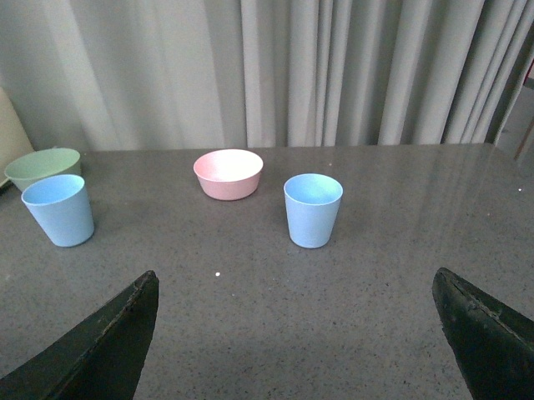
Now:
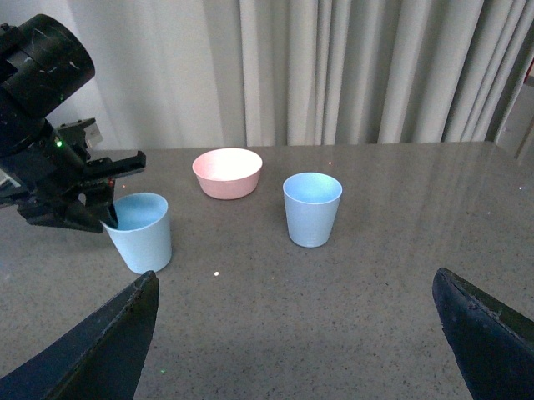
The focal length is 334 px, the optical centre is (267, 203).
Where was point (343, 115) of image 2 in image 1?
[343, 116]
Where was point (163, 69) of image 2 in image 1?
[164, 70]
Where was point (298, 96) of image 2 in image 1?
[298, 97]
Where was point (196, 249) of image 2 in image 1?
[197, 250]
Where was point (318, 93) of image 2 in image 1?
[318, 95]
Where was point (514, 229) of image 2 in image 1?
[513, 230]
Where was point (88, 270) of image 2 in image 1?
[89, 270]
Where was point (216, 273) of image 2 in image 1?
[217, 274]
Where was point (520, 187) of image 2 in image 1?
[519, 189]
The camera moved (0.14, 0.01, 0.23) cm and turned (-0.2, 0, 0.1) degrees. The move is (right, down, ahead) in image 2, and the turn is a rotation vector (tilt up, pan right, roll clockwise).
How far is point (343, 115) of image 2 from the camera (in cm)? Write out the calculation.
In image 1: (343, 116)
Lens distortion: small
With the camera's turn undone = (343, 116) rotated by (0.2, 0, -0.1) degrees = (343, 115)
Shift in x = 343 - 343 = 0 px, too small to triangulate
Depth by eye: about 72.7 cm
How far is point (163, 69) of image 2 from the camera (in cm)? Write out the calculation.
In image 1: (164, 70)
Lens distortion: small
With the camera's turn undone = (164, 70) rotated by (0.2, 0, -0.1) degrees = (164, 69)
Shift in x = 164 - 163 = 1 px, too small to triangulate
Depth by eye: about 65.7 cm
